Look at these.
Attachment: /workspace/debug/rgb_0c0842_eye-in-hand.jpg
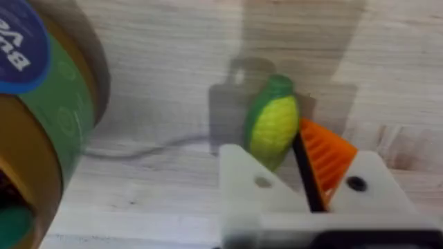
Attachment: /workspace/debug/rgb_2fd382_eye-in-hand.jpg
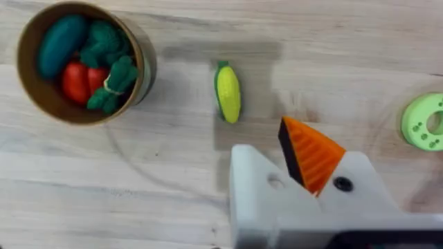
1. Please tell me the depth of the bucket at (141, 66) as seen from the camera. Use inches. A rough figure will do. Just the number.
12
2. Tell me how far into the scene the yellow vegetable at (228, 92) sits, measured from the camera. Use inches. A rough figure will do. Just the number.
14
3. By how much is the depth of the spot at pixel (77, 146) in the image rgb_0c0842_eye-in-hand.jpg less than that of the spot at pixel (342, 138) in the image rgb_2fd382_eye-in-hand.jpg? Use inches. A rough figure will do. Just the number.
11
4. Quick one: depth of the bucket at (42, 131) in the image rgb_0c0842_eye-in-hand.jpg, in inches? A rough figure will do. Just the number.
4
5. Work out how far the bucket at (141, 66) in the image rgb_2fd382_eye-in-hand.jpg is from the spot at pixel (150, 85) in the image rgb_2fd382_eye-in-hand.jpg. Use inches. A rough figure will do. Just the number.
4
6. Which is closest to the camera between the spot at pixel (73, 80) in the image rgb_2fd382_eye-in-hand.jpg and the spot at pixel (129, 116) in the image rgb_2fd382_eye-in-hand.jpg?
spot at pixel (73, 80) in the image rgb_2fd382_eye-in-hand.jpg
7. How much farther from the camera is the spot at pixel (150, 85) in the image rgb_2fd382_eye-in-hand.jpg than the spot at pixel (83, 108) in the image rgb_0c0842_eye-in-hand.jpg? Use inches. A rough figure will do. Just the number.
10
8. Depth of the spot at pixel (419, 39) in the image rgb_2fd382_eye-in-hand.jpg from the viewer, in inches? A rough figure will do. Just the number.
16
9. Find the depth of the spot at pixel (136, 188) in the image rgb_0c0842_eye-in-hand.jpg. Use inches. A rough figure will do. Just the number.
9
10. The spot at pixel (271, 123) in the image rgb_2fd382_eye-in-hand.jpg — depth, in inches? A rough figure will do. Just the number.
16
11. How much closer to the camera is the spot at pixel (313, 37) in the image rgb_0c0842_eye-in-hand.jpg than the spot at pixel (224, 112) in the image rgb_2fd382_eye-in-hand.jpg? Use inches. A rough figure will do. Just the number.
8
